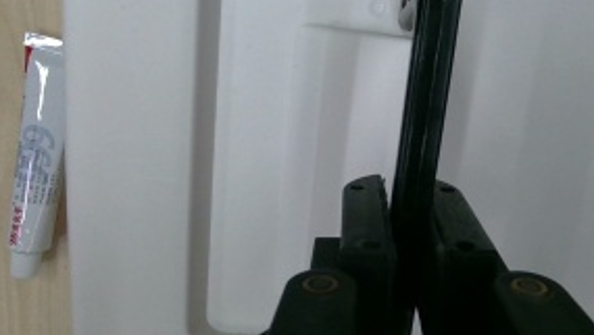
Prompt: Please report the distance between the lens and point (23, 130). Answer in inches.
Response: 10.4 inches.

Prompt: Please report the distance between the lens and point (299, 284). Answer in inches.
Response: 2.8 inches.

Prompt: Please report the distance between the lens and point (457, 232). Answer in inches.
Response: 3.1 inches.

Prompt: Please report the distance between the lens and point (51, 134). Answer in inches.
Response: 10.4 inches.

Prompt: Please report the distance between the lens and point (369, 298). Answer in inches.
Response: 3.0 inches.

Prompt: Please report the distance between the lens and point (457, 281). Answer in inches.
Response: 2.8 inches.

